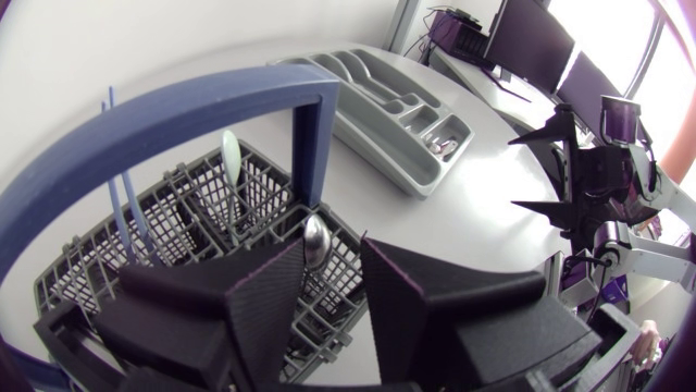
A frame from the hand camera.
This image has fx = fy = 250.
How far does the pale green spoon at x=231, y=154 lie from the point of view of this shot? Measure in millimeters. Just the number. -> 135
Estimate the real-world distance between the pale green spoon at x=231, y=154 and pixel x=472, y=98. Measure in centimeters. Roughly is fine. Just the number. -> 82
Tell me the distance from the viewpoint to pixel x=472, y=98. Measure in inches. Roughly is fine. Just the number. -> 28
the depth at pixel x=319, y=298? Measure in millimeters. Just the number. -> 116
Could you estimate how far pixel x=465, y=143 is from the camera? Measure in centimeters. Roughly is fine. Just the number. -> 43
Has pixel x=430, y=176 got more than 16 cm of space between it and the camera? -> Yes.
